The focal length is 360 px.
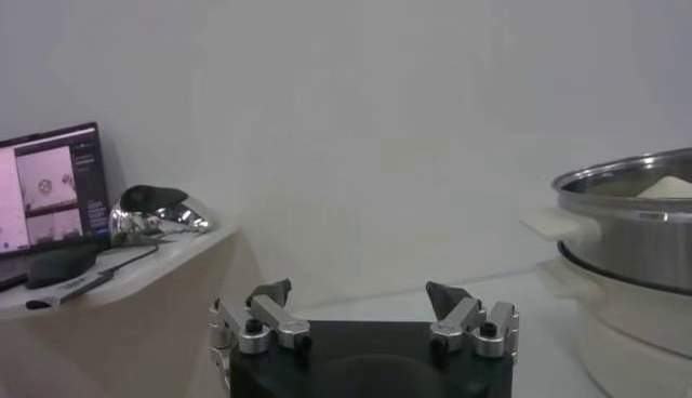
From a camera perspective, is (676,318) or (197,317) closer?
(676,318)

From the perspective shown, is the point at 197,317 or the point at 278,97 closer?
the point at 278,97

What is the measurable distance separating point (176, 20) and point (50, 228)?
1.706 feet

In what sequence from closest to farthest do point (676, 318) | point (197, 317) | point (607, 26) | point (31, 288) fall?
1. point (676, 318)
2. point (31, 288)
3. point (607, 26)
4. point (197, 317)

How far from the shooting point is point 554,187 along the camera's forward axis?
1.318 feet

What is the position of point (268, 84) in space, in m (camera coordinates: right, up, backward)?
(-0.157, 0.230, -0.707)

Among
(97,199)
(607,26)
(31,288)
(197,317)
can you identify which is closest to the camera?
(31,288)

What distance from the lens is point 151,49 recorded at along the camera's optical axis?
2.383 feet

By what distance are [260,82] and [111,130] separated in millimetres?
350

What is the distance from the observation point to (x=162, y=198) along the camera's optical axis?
2.268ft

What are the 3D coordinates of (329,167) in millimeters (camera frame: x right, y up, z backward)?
(-37, 67, -714)

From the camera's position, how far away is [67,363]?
87.9cm

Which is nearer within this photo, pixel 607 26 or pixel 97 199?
pixel 607 26

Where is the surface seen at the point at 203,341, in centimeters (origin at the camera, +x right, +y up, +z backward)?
(-33.1, -32.3, -81.3)

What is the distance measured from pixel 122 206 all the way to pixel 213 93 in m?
0.28

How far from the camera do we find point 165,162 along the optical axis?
758 mm

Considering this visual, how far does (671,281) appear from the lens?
27.7 cm

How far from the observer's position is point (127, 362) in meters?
0.85

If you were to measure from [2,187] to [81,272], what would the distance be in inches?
17.72

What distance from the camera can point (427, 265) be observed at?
0.72 metres

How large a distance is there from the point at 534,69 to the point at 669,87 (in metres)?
0.23

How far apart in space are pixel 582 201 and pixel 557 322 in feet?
0.84

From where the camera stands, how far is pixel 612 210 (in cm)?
30.3
